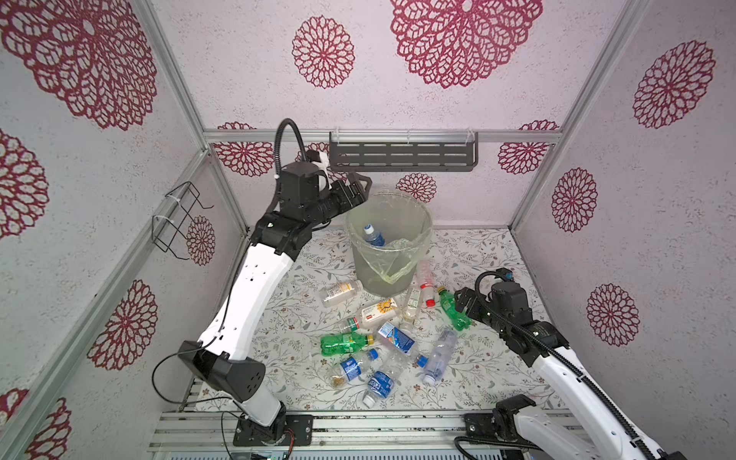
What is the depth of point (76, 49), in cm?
54.7
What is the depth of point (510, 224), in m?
1.261
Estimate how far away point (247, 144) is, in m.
0.985
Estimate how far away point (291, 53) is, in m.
0.783
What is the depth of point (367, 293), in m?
1.021
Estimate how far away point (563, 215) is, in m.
0.983
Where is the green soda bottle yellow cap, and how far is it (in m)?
(350, 342), 0.853 m
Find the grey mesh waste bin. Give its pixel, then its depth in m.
(366, 280), 1.001 m
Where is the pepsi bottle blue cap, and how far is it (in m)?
(349, 368), 0.805 m
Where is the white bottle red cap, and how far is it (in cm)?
(425, 267), 103.9 cm
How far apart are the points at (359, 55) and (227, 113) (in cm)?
44.7
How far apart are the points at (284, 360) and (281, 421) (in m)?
0.219
